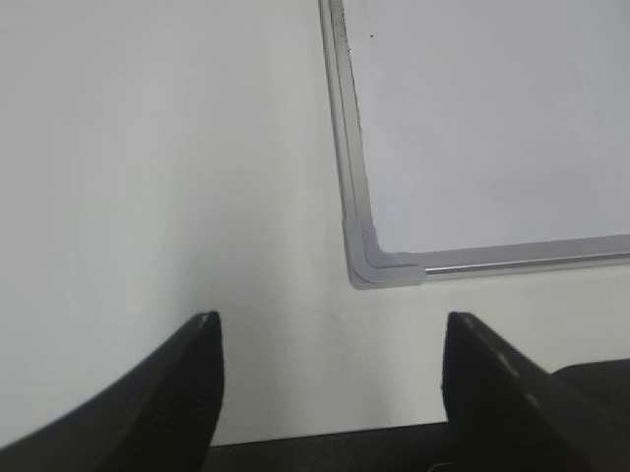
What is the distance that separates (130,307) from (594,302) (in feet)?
0.993

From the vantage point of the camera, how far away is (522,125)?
36.3 centimetres

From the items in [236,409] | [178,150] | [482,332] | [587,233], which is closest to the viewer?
[482,332]

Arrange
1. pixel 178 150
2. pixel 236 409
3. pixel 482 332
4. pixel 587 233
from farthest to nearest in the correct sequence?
1. pixel 178 150
2. pixel 587 233
3. pixel 236 409
4. pixel 482 332

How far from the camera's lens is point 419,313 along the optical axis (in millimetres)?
316

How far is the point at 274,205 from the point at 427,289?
0.122 meters

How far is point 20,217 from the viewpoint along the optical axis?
1.141ft

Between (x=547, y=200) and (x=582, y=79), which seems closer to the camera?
(x=547, y=200)

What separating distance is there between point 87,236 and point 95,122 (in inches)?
3.72

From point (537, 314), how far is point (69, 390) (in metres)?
0.299

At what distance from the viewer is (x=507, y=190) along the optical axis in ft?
1.127

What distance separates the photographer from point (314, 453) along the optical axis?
0.285m

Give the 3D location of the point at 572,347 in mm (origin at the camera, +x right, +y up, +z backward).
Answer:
(161, -80, -306)

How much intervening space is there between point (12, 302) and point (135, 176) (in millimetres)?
116

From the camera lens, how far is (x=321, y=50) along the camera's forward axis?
0.397 m

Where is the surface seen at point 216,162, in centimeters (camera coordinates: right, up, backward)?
(-7.4, 4.3, -36.2)

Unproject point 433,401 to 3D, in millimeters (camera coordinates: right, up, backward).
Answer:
(72, -110, -296)

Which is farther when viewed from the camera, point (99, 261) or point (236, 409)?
point (99, 261)

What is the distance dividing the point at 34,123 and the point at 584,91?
42.2cm

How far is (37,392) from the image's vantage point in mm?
303

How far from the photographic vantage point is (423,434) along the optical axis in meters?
0.287

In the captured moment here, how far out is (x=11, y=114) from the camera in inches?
15.01

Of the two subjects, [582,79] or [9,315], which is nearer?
[9,315]
